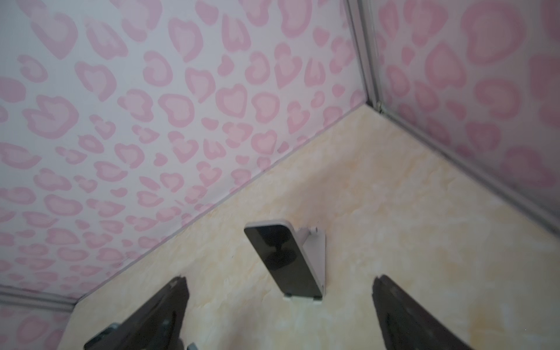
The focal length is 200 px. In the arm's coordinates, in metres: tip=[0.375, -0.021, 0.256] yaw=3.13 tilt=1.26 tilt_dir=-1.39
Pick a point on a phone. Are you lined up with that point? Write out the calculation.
Phone: pixel (277, 244)
Where the gripper would land, going straight down: (375, 334)
Offset right in the picture ~ -0.072 m
Offset up in the picture ~ 0.083 m
Picture right, in the arm's axes = (cos(yaw), sin(yaw)) = (cos(3.13), sin(3.13)) = (-1.000, 0.012)
Picture up, in the arm's axes = (-sin(yaw), cos(yaw)) = (-0.012, -1.000)
Move = offset right * picture right + offset up * picture up = -0.072 * (-1.000, 0.012) + 0.083 * (-0.012, -1.000) = (0.071, -0.084) m
Goal = tip + move = (0.375, -0.021) + (0.071, -0.084) = (0.446, -0.105) m
Length of the move = sqrt(0.071**2 + (-0.084)**2) = 0.110 m
Lined up (within 0.02 m)? 0.110 >= 0.02, so no
